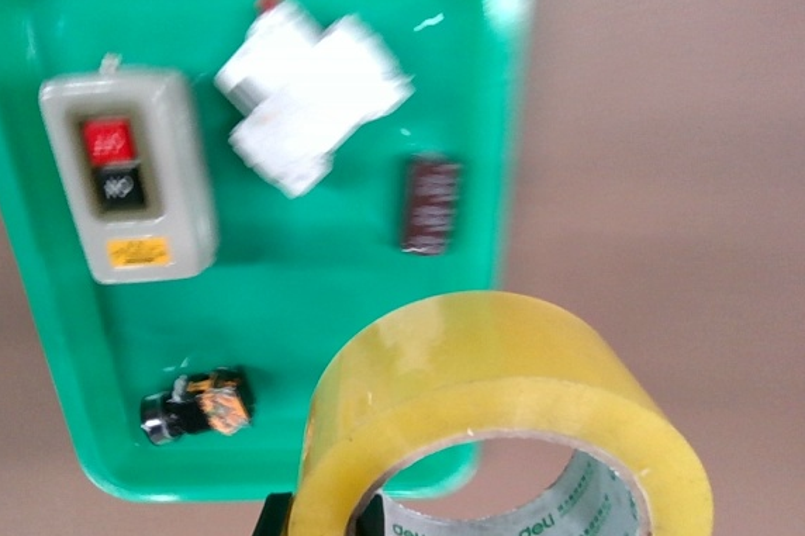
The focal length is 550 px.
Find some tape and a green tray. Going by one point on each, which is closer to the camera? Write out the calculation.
Tape: at (456, 367), depth ≈ 12.3 cm
Green tray: at (313, 266), depth ≈ 32.9 cm
Comparison: 12.3 < 32.9
Closer to the camera: tape
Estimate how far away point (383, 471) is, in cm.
12.8
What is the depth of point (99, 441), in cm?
35.8
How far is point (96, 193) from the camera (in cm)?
25.5
